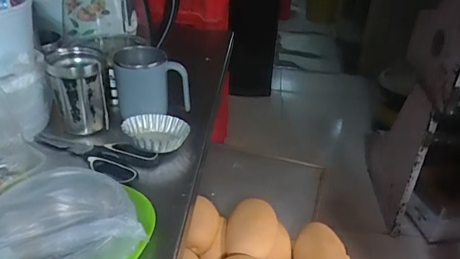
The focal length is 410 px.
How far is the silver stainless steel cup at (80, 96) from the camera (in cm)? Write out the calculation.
Endpoints: (76, 47), (76, 135)
True size: about 13.8 cm
Size in the image = 135 - 47 = 88 px
Distance = focal length * true size / size in the image = 410 * 13.8 / 88 = 64.3 cm
